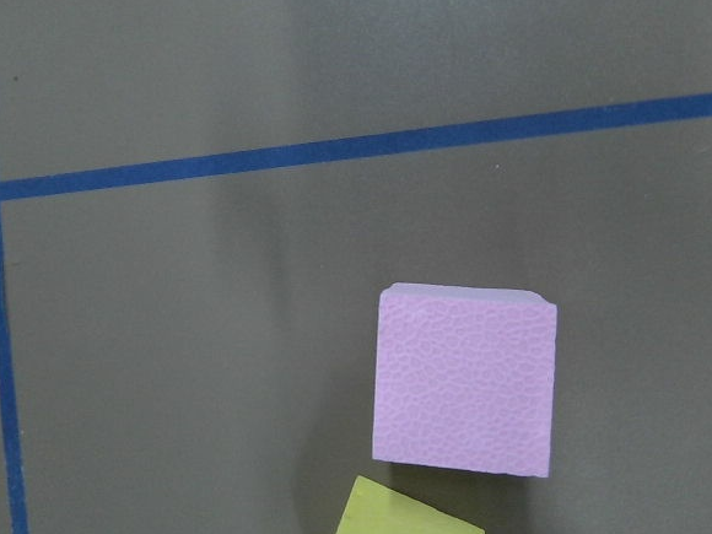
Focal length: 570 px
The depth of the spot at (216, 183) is 28 cm.
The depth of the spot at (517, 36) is 25 cm.
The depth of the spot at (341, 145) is 27 cm.
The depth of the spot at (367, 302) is 27 cm.
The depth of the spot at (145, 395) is 29 cm.
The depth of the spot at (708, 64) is 24 cm.
